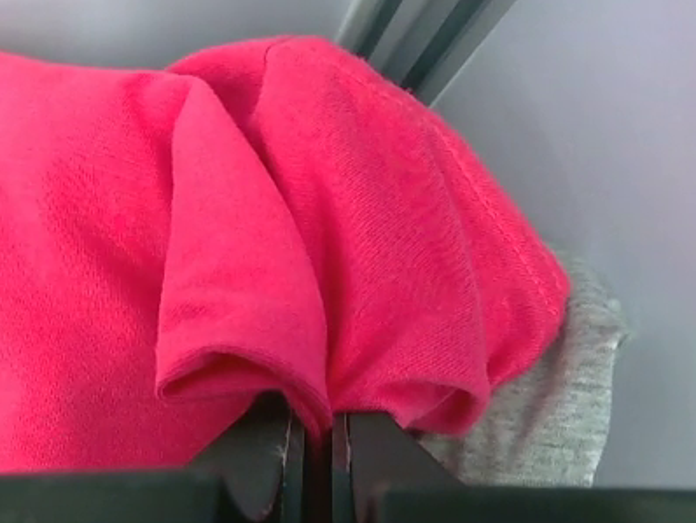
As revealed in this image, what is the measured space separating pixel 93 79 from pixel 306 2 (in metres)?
0.092

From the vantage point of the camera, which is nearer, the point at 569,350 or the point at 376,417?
the point at 376,417

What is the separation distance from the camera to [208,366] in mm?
108

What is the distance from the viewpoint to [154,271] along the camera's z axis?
0.474ft

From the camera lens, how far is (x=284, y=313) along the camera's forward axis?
0.349 ft

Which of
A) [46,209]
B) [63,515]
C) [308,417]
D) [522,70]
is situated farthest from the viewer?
[522,70]

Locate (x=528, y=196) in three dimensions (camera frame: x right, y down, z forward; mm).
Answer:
(56, -20, 213)

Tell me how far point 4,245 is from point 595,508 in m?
0.143

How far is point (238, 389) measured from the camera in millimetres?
107

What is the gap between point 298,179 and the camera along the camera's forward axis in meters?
0.131

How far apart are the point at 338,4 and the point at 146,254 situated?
132 millimetres

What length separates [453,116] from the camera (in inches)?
9.78

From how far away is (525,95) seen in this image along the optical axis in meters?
0.207

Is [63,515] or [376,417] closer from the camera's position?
[63,515]

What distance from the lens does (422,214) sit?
0.129 metres

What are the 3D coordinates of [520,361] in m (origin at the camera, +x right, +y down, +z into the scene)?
(0.035, 0.021, 0.141)

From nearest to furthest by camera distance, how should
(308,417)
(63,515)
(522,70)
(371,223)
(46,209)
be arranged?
(63,515), (308,417), (371,223), (46,209), (522,70)

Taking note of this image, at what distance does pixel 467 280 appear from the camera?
0.416 ft

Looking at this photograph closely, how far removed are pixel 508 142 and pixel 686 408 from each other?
0.319 ft

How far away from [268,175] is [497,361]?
2.34 inches

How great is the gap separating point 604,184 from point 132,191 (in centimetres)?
11.7

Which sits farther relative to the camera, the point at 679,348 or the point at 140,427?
the point at 679,348

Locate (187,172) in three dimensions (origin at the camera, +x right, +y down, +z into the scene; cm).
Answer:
(-3.1, -1.7, 13.4)
